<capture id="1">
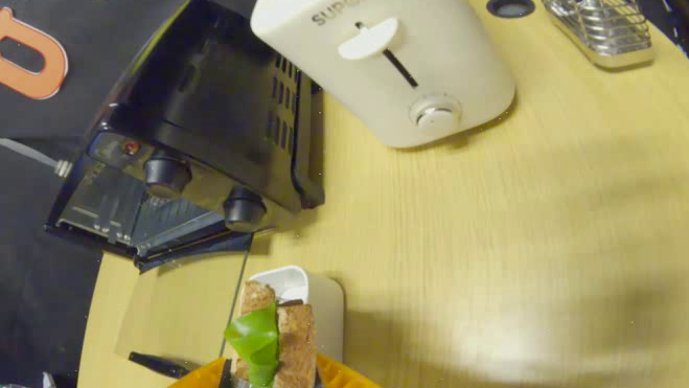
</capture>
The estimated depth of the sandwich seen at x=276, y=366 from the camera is 10.2 centimetres.
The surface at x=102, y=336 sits 55.9 centimetres from the camera.
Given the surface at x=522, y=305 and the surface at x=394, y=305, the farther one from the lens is the surface at x=394, y=305.
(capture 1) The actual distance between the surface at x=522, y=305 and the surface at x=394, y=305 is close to 9.6 centimetres.
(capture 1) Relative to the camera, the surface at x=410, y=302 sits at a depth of 23.0 centimetres.
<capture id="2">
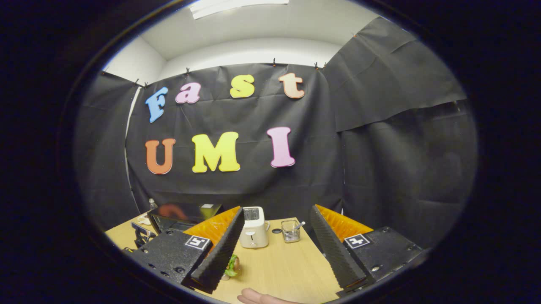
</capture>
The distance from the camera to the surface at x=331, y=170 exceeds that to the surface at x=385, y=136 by 44.9 centimetres.
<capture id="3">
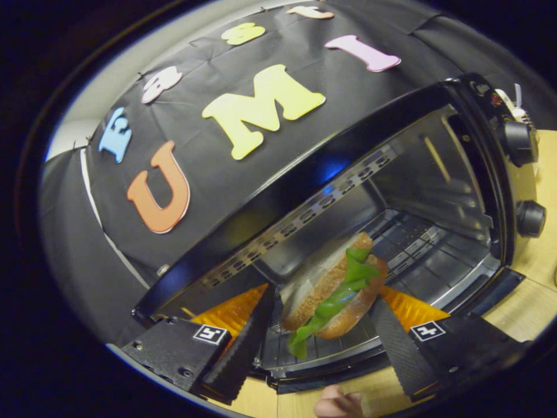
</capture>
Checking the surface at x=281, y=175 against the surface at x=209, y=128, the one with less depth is the surface at x=281, y=175.
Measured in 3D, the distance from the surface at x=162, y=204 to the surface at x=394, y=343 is 79.6 centimetres.
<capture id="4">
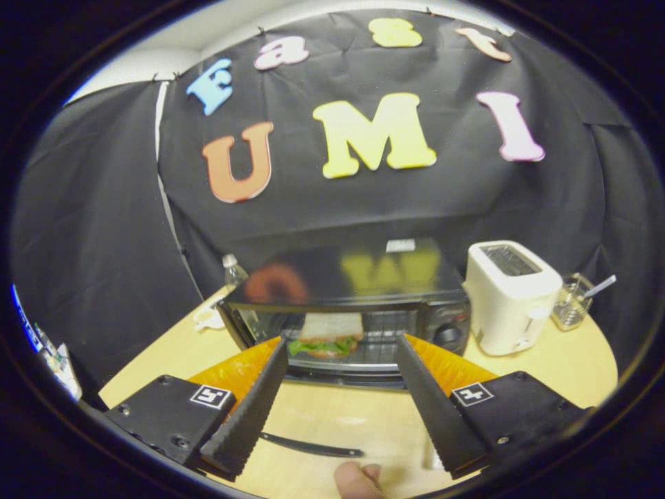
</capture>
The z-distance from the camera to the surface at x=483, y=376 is 7.4 centimetres.
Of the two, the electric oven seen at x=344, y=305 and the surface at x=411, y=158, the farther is the surface at x=411, y=158.
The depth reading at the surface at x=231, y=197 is 81.1 centimetres.
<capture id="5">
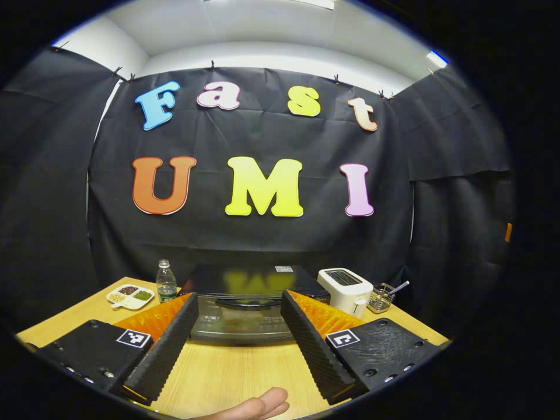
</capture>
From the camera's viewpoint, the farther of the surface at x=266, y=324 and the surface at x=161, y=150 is the surface at x=161, y=150.
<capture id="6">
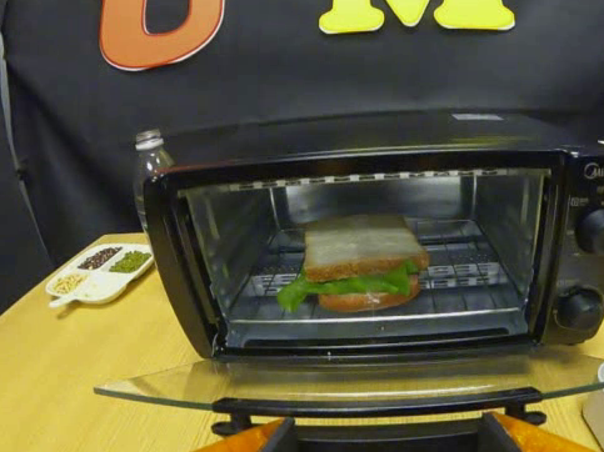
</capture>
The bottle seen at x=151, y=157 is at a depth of 38.7 centimetres.
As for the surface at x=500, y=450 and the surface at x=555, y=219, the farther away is the surface at x=555, y=219.
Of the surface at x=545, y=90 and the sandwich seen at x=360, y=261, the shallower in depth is the sandwich seen at x=360, y=261.
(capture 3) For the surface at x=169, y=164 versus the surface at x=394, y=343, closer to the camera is the surface at x=394, y=343.
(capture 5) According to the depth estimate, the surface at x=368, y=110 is 88.8 centimetres from the camera.
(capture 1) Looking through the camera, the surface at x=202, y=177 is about 23.3 centimetres away.
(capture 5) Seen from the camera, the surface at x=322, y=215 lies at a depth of 81.0 centimetres.
